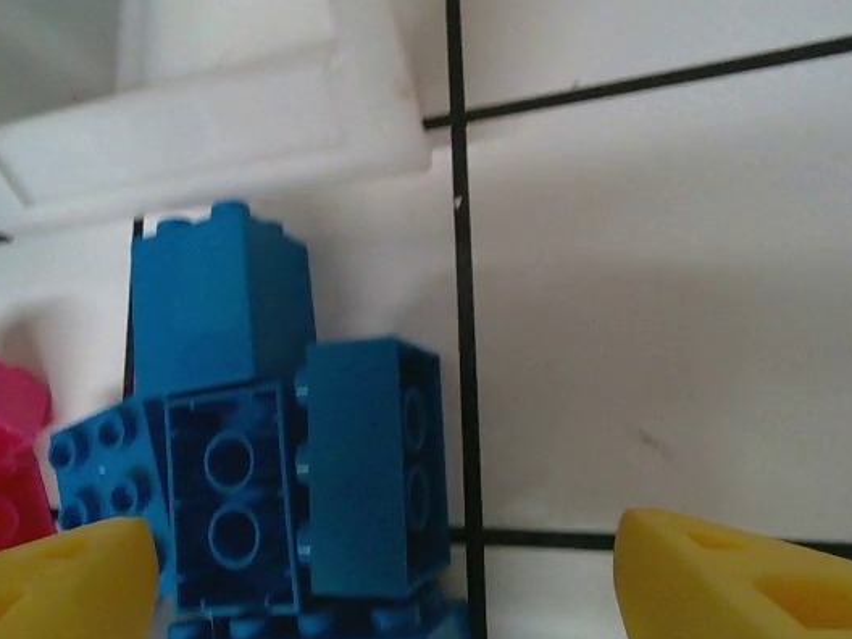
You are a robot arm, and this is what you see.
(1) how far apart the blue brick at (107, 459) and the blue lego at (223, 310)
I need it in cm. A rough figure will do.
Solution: 5
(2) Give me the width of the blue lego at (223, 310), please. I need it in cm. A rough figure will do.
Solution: 4
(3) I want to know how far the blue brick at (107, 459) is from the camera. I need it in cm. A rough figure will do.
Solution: 16
